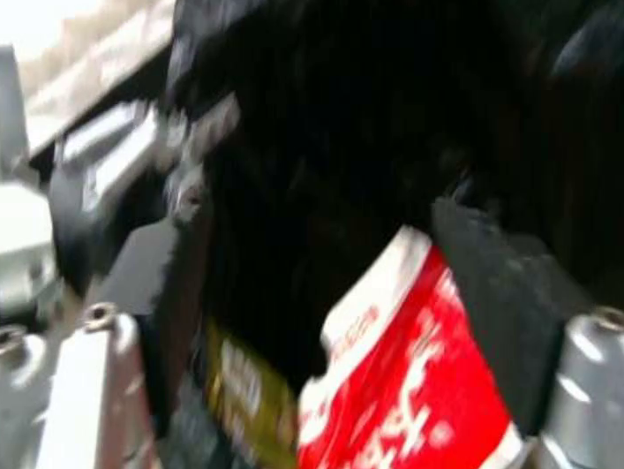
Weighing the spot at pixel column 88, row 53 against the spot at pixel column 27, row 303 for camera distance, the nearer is the spot at pixel column 27, row 303.
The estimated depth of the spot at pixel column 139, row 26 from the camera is 0.514 metres.
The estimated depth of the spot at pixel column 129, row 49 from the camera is 0.520 metres.
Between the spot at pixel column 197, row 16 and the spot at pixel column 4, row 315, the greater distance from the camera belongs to the spot at pixel column 197, row 16.
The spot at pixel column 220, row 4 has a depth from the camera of 0.211 metres.
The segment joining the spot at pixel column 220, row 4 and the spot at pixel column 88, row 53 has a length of 0.362 metres.
